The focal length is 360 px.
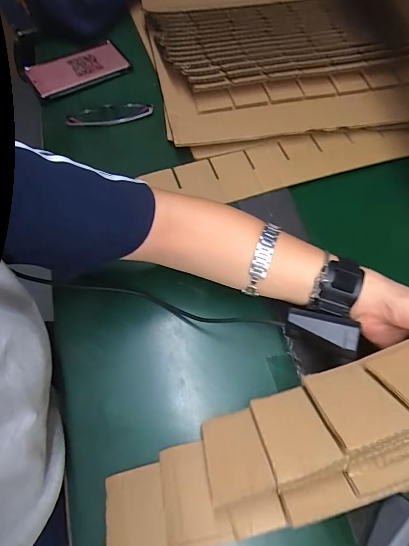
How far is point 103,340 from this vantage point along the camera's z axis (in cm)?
43.4

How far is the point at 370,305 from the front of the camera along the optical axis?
0.35 meters

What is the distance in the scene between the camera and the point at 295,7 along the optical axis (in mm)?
609

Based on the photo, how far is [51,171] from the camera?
0.31m

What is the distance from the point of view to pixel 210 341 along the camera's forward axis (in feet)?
1.45

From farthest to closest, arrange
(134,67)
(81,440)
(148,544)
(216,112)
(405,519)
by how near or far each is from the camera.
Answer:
(134,67)
(216,112)
(81,440)
(148,544)
(405,519)

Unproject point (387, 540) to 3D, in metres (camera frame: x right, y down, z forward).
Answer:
(0.140, 0.204, 0.278)

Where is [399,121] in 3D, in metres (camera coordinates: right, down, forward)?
(0.309, -0.239, 0.575)

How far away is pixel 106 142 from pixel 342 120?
0.36 metres

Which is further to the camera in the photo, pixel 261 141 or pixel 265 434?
pixel 261 141

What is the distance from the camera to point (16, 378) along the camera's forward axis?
27.1 centimetres

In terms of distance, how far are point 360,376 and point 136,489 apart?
240 mm

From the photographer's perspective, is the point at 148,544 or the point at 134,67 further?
the point at 134,67

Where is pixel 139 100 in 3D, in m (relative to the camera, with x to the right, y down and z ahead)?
(-0.102, -0.271, 0.573)

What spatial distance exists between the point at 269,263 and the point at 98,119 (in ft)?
1.22

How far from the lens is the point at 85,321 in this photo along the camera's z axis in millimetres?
434

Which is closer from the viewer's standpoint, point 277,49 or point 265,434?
point 265,434

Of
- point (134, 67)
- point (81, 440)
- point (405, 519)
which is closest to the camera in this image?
point (405, 519)

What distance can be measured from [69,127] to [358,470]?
0.57 meters

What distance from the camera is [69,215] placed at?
1.092 feet

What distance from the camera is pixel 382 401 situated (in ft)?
0.97

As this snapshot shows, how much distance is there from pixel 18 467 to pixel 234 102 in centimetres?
52.2

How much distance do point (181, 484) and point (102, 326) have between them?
192 mm
